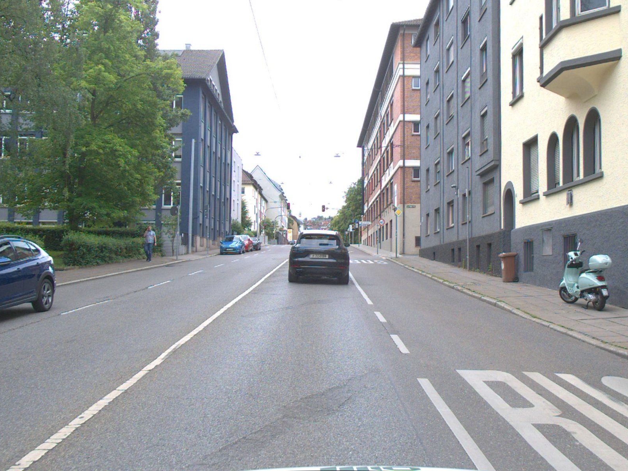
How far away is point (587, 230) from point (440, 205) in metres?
19.7

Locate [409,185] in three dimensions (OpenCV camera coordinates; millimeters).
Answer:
(8092, -3981, 53040)

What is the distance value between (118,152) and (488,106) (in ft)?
55.8

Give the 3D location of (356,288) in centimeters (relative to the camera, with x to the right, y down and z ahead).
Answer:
(128, 152, 1903)

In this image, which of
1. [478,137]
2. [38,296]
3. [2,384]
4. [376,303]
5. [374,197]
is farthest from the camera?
[374,197]

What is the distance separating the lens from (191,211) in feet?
163

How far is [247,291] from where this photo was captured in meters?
17.1

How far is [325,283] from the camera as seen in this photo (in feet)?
68.7

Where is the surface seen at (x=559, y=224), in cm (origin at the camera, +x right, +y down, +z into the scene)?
(671, -29, 1712)

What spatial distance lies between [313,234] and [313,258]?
0.95 meters

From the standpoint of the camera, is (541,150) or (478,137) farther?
(478,137)

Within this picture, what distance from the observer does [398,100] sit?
54.9m

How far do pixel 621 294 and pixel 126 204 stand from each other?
85.6 ft

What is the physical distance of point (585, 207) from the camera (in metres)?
15.6

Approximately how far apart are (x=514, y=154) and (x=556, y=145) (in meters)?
3.26

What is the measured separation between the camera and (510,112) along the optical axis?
21796 millimetres

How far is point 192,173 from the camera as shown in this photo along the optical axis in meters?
49.7

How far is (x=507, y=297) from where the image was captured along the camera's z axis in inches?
630

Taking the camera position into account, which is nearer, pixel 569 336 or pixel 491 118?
pixel 569 336

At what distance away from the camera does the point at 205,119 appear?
56338 mm

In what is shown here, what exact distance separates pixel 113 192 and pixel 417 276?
1678 cm

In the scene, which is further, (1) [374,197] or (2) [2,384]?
(1) [374,197]

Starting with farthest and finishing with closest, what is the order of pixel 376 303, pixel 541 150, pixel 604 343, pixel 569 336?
1. pixel 541 150
2. pixel 376 303
3. pixel 569 336
4. pixel 604 343
